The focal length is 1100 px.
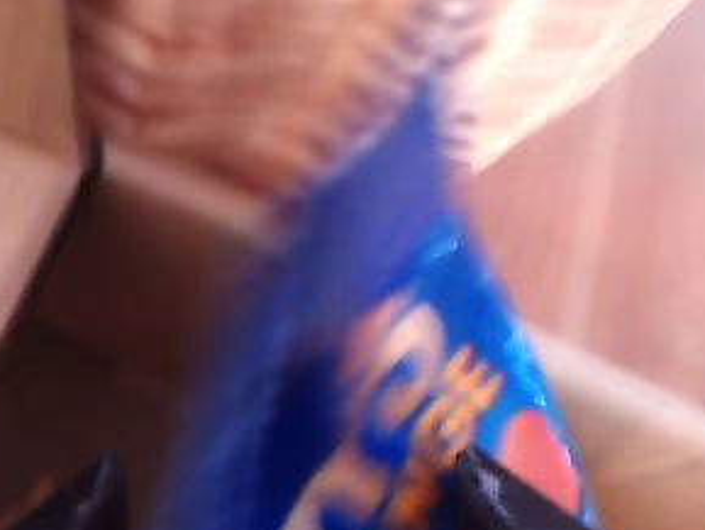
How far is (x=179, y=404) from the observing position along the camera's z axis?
0.191m

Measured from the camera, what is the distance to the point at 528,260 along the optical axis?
0.232 meters

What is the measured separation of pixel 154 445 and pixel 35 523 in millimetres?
78

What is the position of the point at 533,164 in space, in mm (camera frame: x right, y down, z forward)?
(38, -21, 240)

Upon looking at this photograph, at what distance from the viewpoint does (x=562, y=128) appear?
0.247 meters

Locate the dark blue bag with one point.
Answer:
(369, 482)

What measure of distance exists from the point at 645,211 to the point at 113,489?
0.160m

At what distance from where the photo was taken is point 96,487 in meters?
0.119

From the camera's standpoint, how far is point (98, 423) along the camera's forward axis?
184 millimetres

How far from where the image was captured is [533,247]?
234 mm

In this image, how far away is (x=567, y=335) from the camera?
0.231 metres

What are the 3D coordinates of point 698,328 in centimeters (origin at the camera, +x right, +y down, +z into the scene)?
(7.4, 1.4, 24.6)

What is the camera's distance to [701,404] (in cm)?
24.0
